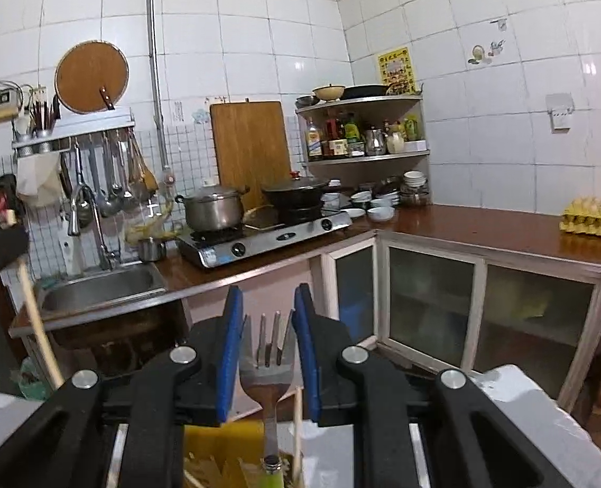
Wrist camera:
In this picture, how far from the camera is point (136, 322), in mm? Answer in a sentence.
The range from the camera to point (136, 322) is 1031 millimetres.
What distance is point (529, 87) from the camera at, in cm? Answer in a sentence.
The camera sees point (529, 87) at a depth of 115.2 centimetres.
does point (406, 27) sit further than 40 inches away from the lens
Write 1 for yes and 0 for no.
1
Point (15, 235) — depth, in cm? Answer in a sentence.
In camera coordinates, point (15, 235) has a depth of 13.0 centimetres.
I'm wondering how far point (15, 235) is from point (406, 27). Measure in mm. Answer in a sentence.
The 3D distance between point (406, 27) and point (15, 235) comes to 2103 millimetres.
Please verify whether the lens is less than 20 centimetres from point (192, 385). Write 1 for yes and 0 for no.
1
